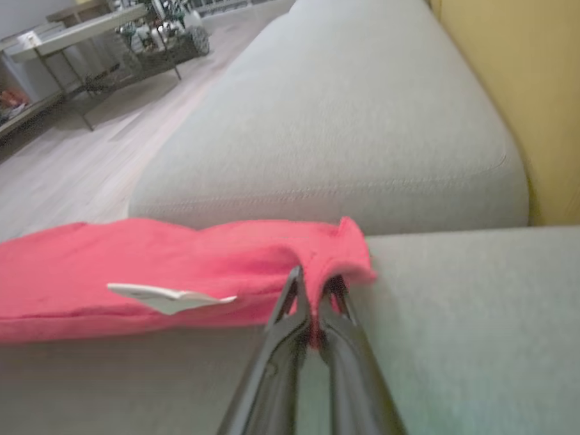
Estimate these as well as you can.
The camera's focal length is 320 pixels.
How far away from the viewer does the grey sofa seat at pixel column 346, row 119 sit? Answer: roughly 18.4 in
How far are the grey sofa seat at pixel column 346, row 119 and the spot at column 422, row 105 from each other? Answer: roughly 4.5 in
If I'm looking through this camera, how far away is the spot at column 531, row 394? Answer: roughly 6.1 in
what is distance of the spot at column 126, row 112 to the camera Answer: roughly 78.5 in
